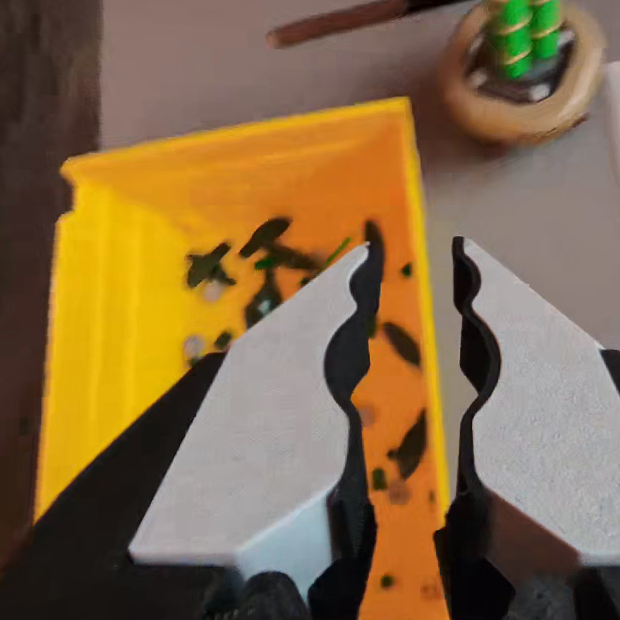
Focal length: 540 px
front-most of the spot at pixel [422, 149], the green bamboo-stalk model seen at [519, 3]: green bamboo-stalk model seen at [519, 3]
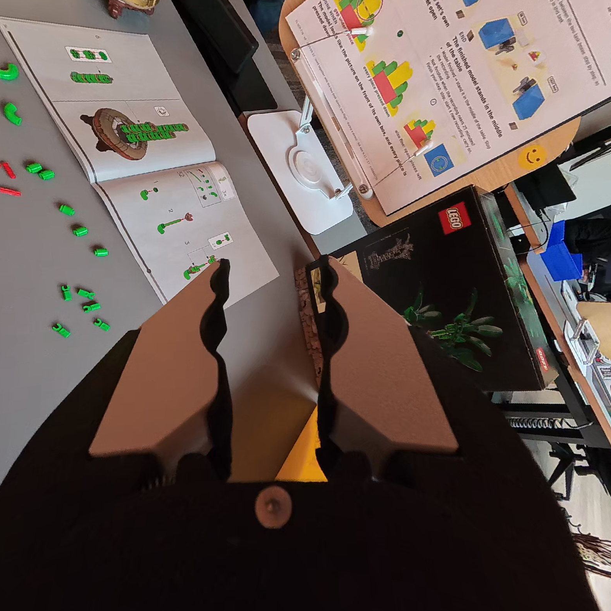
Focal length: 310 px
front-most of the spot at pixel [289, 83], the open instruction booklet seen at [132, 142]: open instruction booklet seen at [132, 142]
